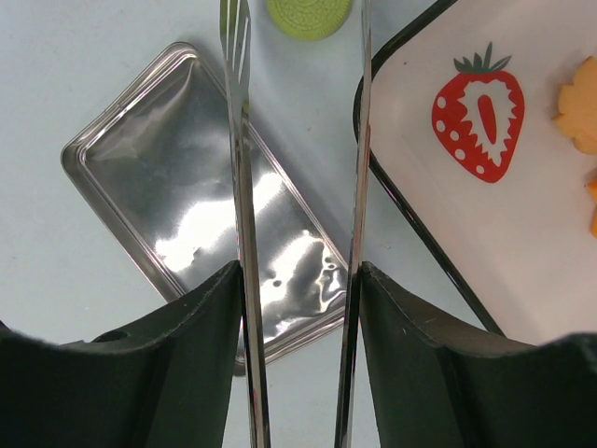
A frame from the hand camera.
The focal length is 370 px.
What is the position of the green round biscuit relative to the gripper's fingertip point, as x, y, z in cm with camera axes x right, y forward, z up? (0.3, 4.2, 12.6)
